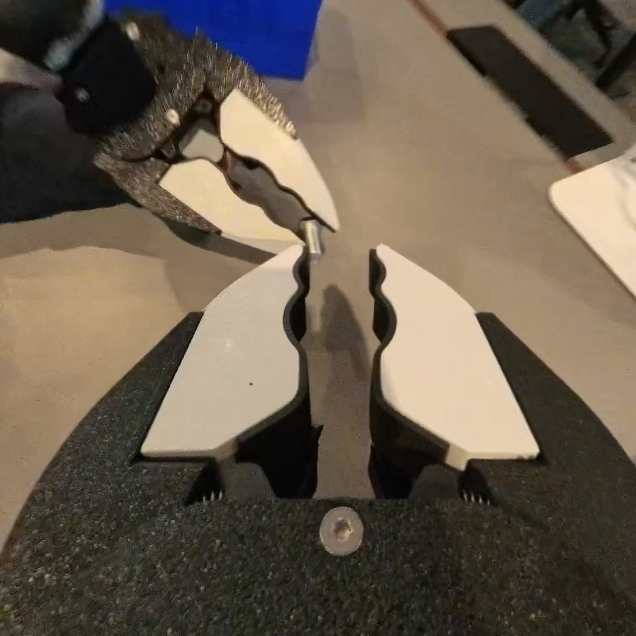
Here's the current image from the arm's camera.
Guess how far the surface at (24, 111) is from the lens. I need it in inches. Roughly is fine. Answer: Looks like 9 inches.
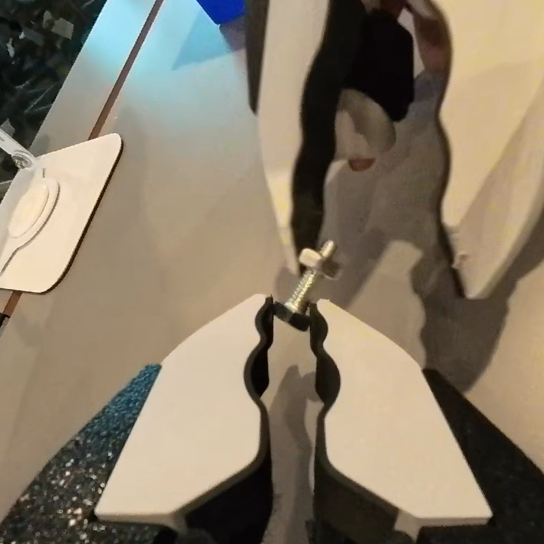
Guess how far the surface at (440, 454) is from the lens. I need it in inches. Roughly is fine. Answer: Looks like 3 inches.
